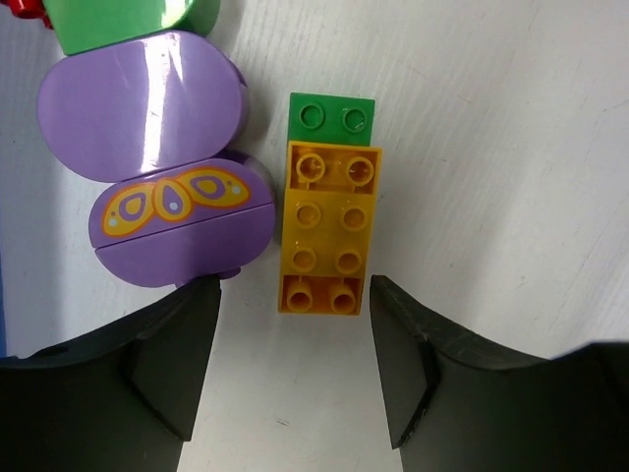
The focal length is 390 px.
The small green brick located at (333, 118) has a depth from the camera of 14.3 cm.
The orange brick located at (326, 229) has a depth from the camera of 13.6 cm.
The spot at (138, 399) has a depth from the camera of 8.1 cm.
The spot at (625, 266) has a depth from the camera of 17.9 cm.
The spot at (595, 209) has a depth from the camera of 17.0 cm.
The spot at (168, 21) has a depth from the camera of 11.0 cm.
